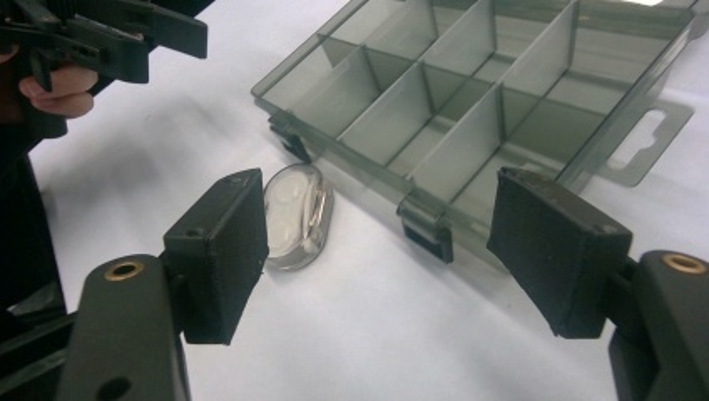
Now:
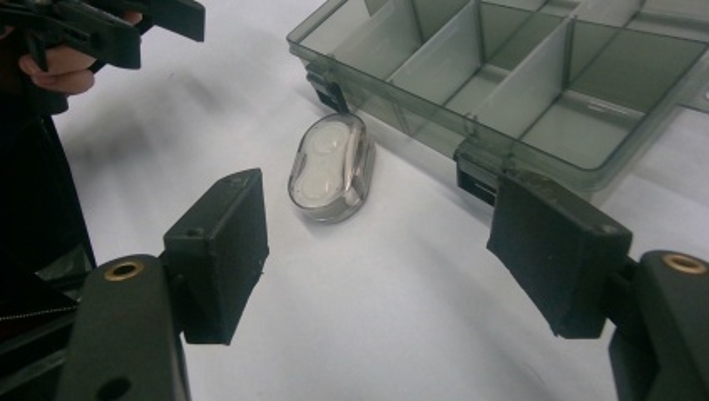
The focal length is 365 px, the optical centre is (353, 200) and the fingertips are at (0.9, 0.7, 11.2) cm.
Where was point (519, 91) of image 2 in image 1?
[455, 149]
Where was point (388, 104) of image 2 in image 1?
[341, 158]
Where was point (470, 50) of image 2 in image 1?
[419, 104]
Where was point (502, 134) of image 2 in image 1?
[434, 197]
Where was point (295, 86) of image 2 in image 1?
[263, 131]
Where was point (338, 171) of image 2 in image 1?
[297, 221]
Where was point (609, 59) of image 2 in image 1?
[537, 117]
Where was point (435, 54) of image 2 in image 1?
[385, 110]
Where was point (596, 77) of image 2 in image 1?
[527, 133]
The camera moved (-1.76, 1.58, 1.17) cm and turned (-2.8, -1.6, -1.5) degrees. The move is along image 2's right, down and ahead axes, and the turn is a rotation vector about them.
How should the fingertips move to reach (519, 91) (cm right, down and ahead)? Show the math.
Same point in image 1: (455, 149)
Lens distortion: small
Corrected for the turn = (455, 149) rotated by (2.8, 1.6, 1.5) degrees = (469, 133)
Shift in x = 469 − 519 = -50 px
Pixels from centre = 469 − 353 = 116 px
Depth = (focal length × move right − pixels from centre × move ahead) / shift = (365 × (-1.76) − 116 × 1.17) / (-50) = (-642.4 − 135.72) / (-50) = -778.12 / (-50) = 15.6 cm
Right of the camera = (x − centre x) × depth / focal length = (519 − 353) × 15.6 / 365 = 7.1 cm
Down from the camera = (y − centre y) × depth / focal length = (91 − 200) × 15.6 / 365 = -4.7 cm
From the fingertips = (right, down, depth) − fingertips = (7.1, -4.7, 15.6) − (0.9, 0.7, 11.2) = (6.2, -5.4, 4.4) cm
Between the fingers? no
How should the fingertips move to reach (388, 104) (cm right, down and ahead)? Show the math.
Same point in image 1: (341, 158)
Lens distortion: small
Corrected for the turn = (341, 158) rotated by (2.8, 1.6, 1.5) degrees = (352, 140)
Shift in x = 352 − 388 = -36 px
Pixels from centre = 352 − 353 = -1 px
Depth = (focal length × move right − pixels from centre × move ahead) / shift = (365 × (-1.76) − (-1) × 1.17) / (-36) = (-642.4 − (-1.17)) / (-36) = -641.23 / (-36) = 17.8 cm
Right of the camera = (x − centre x) × depth / focal length = (388 − 353) × 17.8 / 365 = 1.7 cm
Down from the camera = (y − centre y) × depth / focal length = (104 − 200) × 17.8 / 365 = -4.7 cm
From the fingertips = (right, down, depth) − fingertips = (1.7, -4.7, 17.8) − (0.9, 0.7, 11.2) = (0.8, -5.4, 6.6) cm
Between the fingers? no
